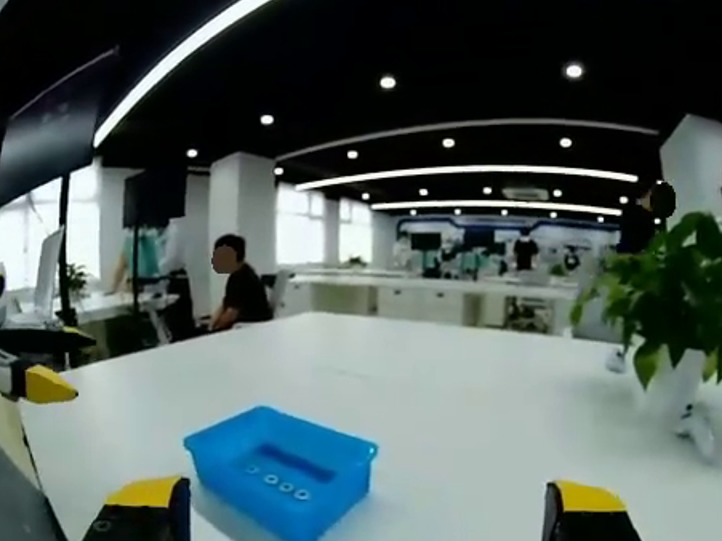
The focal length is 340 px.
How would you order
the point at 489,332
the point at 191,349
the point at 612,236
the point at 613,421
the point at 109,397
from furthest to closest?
1. the point at 612,236
2. the point at 489,332
3. the point at 191,349
4. the point at 109,397
5. the point at 613,421

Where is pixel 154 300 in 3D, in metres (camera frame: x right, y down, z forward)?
(-1.398, 0.154, 1.996)

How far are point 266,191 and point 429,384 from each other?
4100 mm

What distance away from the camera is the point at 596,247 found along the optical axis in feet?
14.080

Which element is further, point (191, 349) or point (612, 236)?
point (612, 236)

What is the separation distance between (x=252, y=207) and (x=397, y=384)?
3.869 m

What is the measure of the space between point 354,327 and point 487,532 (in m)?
0.915

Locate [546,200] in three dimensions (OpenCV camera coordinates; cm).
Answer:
(286.1, -117.9, 467.3)

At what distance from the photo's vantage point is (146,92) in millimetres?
2064

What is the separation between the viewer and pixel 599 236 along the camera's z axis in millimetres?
4260

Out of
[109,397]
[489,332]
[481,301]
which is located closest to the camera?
[109,397]

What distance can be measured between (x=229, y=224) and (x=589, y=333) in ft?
12.507

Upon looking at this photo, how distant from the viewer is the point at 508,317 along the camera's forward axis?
14.280ft

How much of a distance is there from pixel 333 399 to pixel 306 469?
20.9cm

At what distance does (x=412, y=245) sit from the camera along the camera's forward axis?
5.513 meters

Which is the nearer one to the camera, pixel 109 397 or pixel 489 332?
pixel 109 397

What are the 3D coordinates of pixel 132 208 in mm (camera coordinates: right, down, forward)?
(-1350, -419, 1674)

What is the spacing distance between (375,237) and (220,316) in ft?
13.027

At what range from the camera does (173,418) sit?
16.50 inches

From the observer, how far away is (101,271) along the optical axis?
130.55 inches

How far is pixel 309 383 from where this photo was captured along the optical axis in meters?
0.596

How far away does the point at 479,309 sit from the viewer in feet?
10.639

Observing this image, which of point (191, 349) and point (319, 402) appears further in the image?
point (191, 349)
